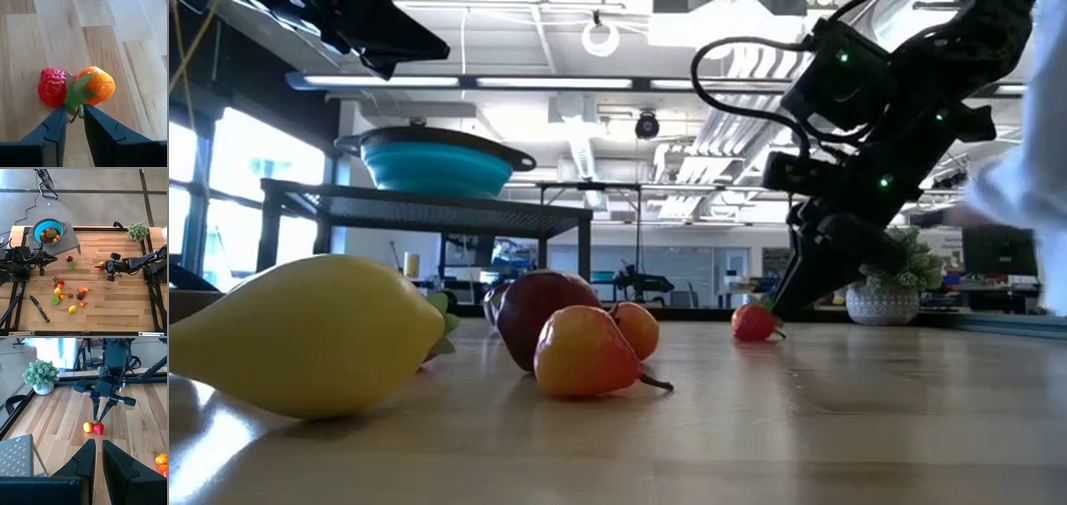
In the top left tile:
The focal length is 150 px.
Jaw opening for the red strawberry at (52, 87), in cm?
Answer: 2.2 cm
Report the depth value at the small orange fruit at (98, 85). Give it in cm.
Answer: 11.3 cm
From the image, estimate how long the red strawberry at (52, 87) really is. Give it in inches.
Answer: 1.2 in
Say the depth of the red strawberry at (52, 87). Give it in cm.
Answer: 11.4 cm
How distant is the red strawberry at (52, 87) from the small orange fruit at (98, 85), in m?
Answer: 0.034 m
